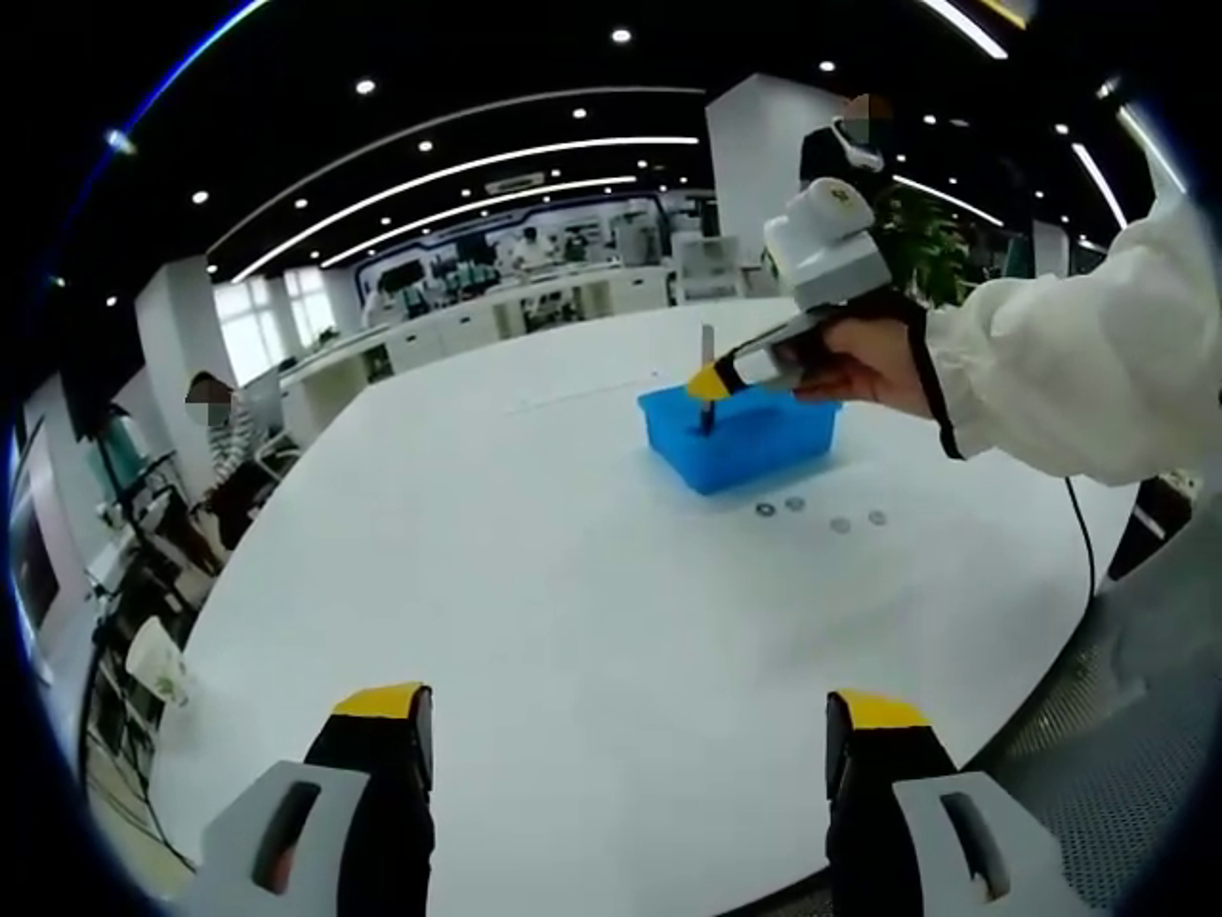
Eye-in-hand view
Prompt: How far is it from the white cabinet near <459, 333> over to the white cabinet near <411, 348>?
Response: 35.3 centimeters

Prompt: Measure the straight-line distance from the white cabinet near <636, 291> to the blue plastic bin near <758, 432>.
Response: 250.6 centimeters

